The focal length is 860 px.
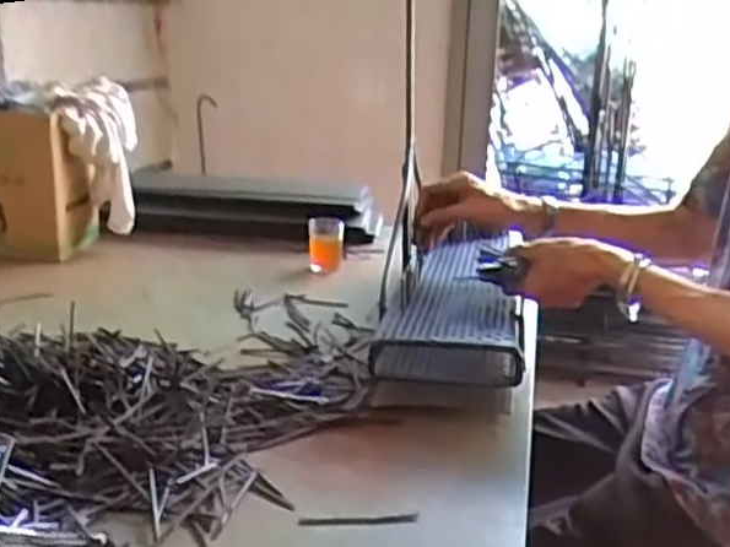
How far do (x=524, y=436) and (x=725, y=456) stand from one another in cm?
18.6

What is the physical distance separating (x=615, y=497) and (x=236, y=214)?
3.106 feet

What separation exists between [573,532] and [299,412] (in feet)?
0.957

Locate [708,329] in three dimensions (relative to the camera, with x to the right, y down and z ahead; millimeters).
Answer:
(300, 49, 765)

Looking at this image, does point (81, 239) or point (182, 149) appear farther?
point (182, 149)

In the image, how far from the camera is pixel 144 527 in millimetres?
676

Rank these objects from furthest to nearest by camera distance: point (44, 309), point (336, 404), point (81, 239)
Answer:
point (81, 239) > point (44, 309) > point (336, 404)

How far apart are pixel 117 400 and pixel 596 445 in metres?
0.598

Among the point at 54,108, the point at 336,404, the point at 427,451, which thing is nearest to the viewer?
the point at 427,451

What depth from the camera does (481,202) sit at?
3.663ft

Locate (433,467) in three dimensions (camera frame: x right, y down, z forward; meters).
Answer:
(0.063, 0.178, 0.790)

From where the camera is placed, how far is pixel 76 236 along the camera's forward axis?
4.915 feet

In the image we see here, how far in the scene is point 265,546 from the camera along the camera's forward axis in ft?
2.159

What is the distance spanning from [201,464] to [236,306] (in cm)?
48.8

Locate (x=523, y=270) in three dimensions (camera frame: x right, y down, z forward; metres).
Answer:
(0.178, -0.003, 0.976)

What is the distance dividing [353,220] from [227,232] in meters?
0.241

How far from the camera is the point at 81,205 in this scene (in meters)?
1.490

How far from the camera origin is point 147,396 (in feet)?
2.725

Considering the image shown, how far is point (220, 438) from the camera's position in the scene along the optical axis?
2.642ft

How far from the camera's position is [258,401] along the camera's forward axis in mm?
885

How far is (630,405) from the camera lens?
113.3cm

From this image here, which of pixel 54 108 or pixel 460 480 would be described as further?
pixel 54 108

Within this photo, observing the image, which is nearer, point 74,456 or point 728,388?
point 74,456
